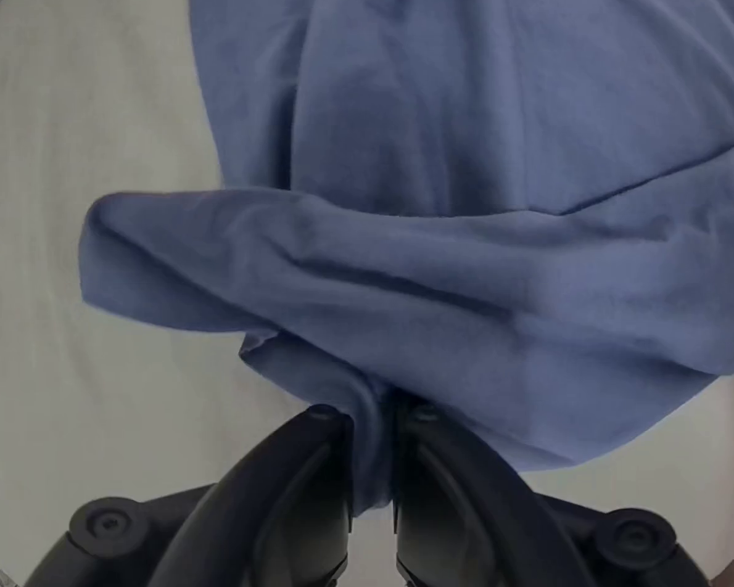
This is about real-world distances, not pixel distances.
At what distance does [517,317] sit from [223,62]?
0.170 metres

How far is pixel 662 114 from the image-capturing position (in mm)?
111

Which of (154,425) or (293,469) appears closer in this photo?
(293,469)

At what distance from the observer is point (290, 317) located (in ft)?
0.365

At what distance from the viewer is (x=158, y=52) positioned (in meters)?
0.145

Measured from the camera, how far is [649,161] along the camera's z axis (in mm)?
113

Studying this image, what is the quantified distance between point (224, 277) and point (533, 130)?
0.428 feet

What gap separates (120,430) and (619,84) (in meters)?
0.289

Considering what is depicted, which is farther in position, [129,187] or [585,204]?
[129,187]

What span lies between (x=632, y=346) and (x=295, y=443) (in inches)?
4.83

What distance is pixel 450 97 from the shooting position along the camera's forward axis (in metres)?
0.118

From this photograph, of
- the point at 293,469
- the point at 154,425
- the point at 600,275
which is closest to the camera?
the point at 293,469

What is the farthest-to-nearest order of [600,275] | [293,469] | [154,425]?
[154,425] → [600,275] → [293,469]

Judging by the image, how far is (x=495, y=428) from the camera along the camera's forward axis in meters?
0.110

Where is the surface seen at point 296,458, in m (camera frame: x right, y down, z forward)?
(-0.016, 0.038, 0.073)

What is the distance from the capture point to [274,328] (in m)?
0.117

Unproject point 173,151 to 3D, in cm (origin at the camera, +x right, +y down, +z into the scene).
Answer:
(-9.1, -6.3, 13.8)

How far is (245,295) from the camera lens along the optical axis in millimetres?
113

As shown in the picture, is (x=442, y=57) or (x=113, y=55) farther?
(x=113, y=55)

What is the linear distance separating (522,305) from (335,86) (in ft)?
0.344

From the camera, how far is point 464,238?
109mm

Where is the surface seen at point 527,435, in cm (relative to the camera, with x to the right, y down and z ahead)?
(5.6, 5.3, 11.2)

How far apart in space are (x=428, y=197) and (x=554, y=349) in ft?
0.229
